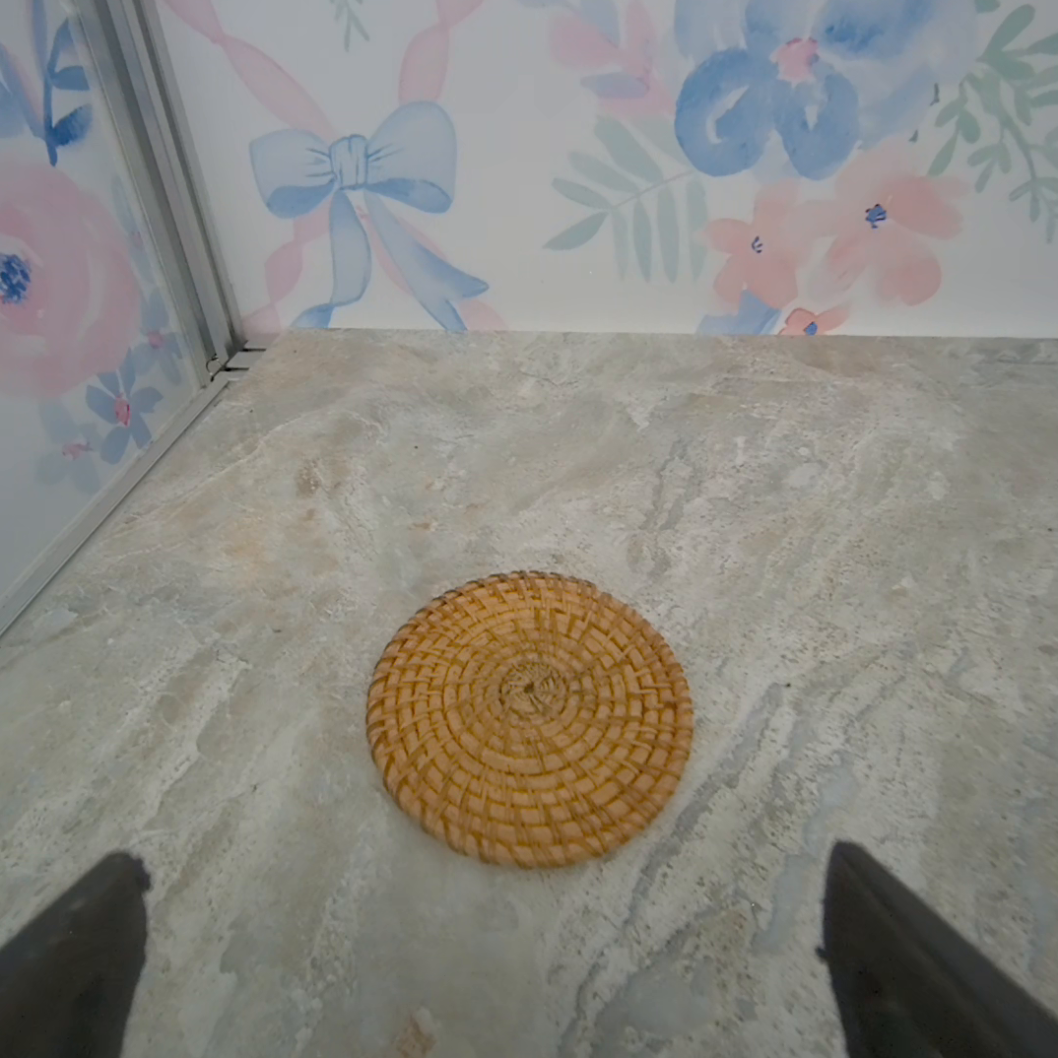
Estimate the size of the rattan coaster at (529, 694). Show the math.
Actual span ≈ 10.1 cm
Edge pixels: (421, 611), (639, 829)
Span in the image = √((639 - 421)² + (829 - 611)²) = 308 px
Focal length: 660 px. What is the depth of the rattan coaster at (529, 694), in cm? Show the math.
Distance = focal length × actual span / span in the image = 660 × 10.1 / 308 = 21.6 cm
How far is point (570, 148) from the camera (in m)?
0.402
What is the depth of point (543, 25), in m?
0.371
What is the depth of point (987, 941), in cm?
16.2
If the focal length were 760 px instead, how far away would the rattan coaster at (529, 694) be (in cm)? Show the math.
Distance = focal length × actual span / span in the image = 760 × 10.1 / 308 = 24.9 cm
